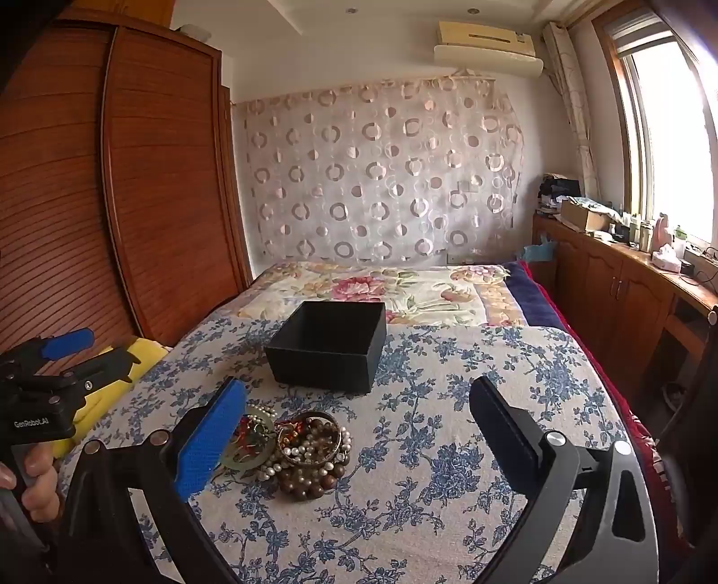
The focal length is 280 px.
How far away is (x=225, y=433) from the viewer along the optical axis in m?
0.084

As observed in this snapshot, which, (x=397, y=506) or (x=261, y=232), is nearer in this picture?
(x=397, y=506)

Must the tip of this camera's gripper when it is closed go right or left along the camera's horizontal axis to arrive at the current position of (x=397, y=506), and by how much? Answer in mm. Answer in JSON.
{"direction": "right", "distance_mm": 32}

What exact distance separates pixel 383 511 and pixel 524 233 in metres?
2.310

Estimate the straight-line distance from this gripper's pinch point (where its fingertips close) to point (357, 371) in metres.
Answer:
0.170

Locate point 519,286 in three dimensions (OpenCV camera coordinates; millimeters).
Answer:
(772, -77, 1155)

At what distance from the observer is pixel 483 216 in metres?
1.919

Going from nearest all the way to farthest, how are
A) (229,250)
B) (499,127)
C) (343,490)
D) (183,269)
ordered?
1. (343,490)
2. (183,269)
3. (229,250)
4. (499,127)

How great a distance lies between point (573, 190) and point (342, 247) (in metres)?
1.947

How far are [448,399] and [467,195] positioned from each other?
200.3 cm

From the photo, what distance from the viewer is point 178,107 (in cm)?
79.1

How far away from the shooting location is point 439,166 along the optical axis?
6.061 feet

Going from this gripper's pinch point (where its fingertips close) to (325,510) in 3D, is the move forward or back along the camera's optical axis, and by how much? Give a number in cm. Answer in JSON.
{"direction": "forward", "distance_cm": 5.2}

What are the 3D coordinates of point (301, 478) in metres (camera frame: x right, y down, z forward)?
(-0.049, 0.154, 0.204)

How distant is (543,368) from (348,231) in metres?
2.031

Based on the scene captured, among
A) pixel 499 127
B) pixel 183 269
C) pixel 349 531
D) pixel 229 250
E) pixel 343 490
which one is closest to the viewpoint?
pixel 349 531

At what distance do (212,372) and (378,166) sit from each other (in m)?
1.980

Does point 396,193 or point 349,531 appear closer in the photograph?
point 349,531

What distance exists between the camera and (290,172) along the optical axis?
204.4 centimetres

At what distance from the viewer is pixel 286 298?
49.29 inches

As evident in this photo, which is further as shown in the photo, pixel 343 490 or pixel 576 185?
pixel 576 185

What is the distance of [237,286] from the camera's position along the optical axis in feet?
4.706

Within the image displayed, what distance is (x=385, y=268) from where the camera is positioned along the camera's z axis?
4.996ft

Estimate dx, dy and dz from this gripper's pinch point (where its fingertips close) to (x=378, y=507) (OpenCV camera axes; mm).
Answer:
(16, 131, 52)

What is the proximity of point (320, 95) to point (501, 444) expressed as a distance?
94.23 inches

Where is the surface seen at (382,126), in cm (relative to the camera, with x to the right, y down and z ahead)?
(18.4, -133.7, 178.6)

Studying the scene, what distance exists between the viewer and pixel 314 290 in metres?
1.349
